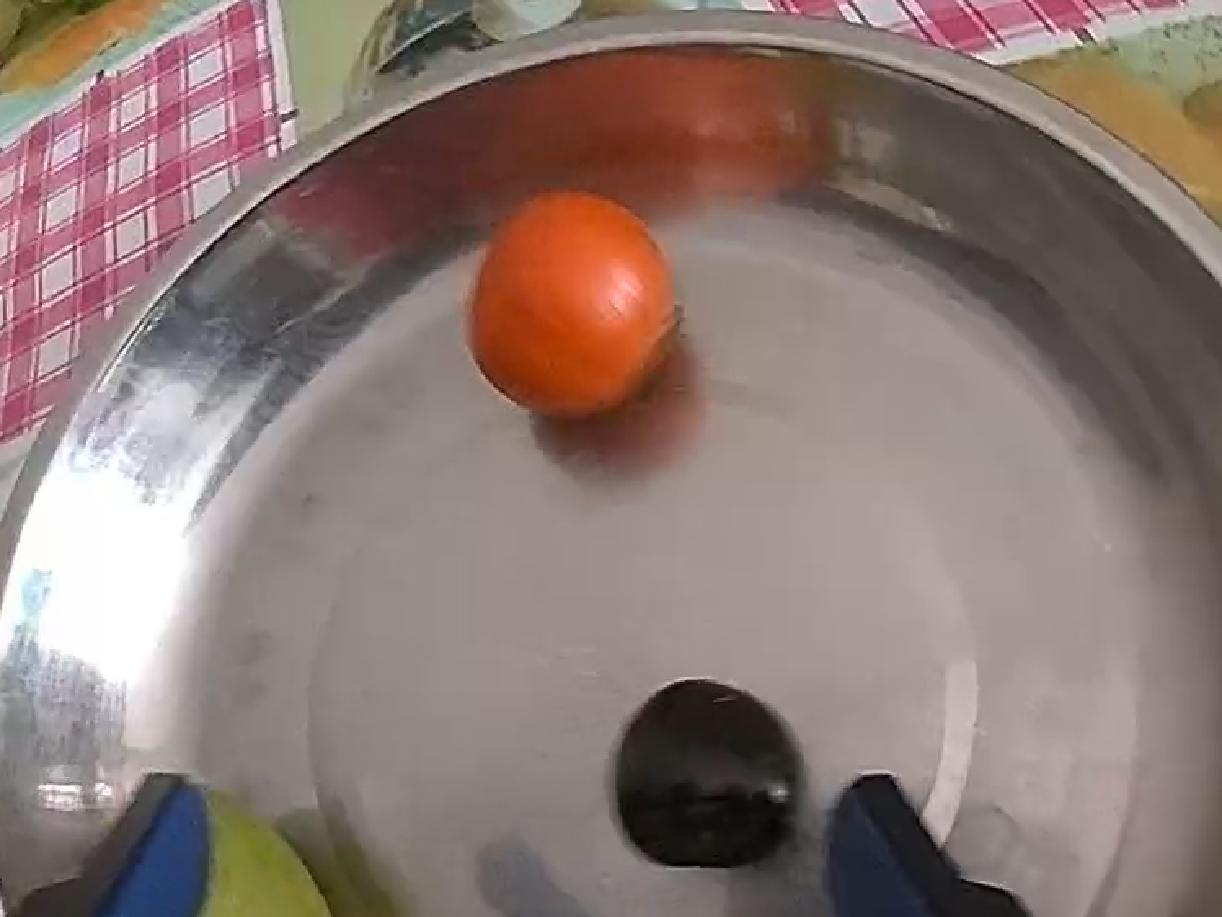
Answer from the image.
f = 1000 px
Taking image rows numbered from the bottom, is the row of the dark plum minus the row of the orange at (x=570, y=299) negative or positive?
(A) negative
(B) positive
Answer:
(A) negative
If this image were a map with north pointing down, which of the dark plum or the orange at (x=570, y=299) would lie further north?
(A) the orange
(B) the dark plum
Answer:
(B) the dark plum
